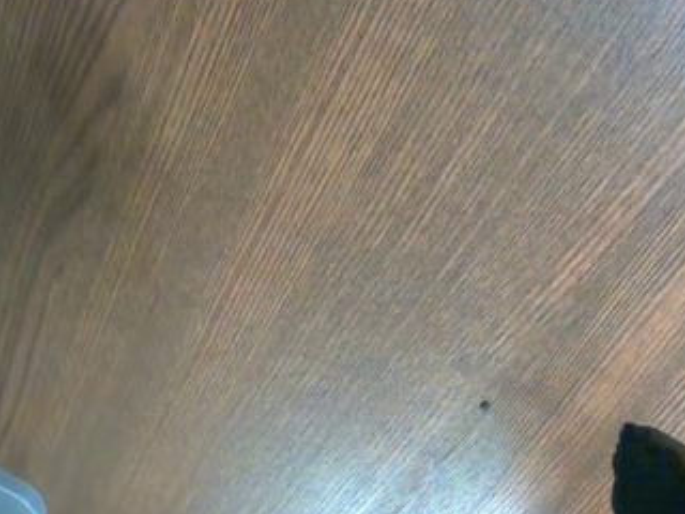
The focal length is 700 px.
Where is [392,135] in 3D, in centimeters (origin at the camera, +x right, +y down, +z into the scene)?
(1.8, -4.5, 26.0)

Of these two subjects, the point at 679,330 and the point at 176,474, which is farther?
the point at 176,474

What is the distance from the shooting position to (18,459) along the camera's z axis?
374 mm

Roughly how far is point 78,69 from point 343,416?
0.191m

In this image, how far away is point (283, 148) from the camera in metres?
0.268

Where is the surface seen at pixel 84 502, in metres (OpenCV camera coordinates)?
(-0.145, 0.138, 0.381)

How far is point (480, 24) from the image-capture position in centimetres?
23.8

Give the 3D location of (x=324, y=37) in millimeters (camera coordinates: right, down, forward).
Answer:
(-7, -79, 246)

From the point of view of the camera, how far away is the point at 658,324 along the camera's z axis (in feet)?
0.929

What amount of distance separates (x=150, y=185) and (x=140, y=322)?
0.232 ft

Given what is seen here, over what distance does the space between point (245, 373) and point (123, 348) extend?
0.199 feet

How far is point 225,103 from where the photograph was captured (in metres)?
0.262

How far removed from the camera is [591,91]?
0.245 meters

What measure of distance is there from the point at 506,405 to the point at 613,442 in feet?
0.150

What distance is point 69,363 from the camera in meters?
0.335

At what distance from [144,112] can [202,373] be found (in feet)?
0.418

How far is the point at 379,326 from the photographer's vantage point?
30.0 centimetres

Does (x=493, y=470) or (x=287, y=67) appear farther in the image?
(x=493, y=470)

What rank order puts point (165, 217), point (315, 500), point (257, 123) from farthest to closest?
point (315, 500) > point (165, 217) > point (257, 123)

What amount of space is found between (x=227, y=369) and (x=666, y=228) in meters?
0.189

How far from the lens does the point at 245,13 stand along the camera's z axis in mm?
245

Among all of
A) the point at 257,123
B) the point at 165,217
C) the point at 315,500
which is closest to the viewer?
the point at 257,123

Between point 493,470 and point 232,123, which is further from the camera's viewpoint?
point 493,470
